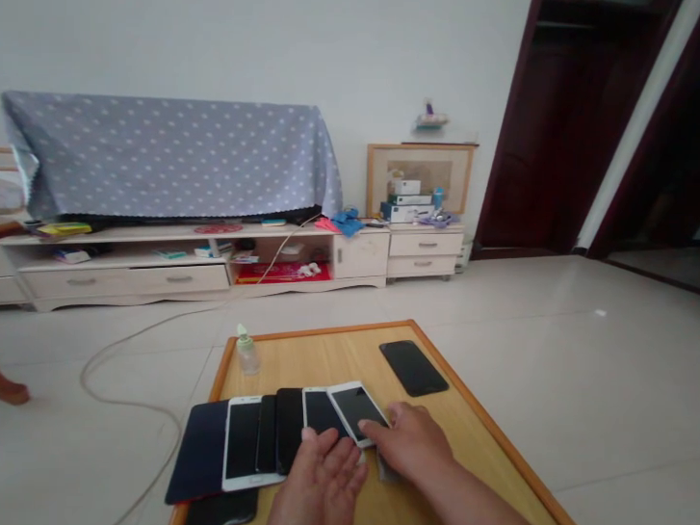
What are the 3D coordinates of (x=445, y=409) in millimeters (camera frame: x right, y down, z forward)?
(155, 316, 491)

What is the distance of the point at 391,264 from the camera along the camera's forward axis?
185.8 centimetres

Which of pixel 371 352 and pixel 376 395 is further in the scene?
pixel 371 352

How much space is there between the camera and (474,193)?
2147 mm

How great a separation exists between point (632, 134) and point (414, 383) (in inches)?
107.87

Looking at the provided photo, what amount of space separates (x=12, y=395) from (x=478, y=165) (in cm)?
271.2

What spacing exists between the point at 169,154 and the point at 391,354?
1.614 m

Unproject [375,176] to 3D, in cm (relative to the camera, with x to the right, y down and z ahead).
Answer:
(16.4, -71.2, 190.2)

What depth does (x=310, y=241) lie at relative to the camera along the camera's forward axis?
197.9 cm

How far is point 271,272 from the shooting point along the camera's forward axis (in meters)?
1.906

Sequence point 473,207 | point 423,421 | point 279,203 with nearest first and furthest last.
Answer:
point 423,421, point 279,203, point 473,207

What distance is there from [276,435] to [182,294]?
1546 mm

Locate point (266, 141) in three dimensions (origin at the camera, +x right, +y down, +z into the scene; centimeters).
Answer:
(-41.1, -79.4, 153.6)

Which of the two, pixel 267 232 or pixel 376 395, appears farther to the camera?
pixel 267 232

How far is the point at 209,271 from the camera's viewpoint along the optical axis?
1.700 m

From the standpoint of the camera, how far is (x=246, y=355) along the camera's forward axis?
1.885 feet

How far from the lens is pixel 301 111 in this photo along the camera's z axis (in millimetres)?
1489

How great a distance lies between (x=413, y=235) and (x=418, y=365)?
4.217ft

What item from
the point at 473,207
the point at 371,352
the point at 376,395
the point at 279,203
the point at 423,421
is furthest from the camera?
the point at 473,207

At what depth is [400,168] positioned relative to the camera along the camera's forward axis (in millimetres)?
1996

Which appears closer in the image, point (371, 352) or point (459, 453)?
point (459, 453)

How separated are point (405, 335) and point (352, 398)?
0.238 metres

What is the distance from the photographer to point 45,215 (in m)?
1.716
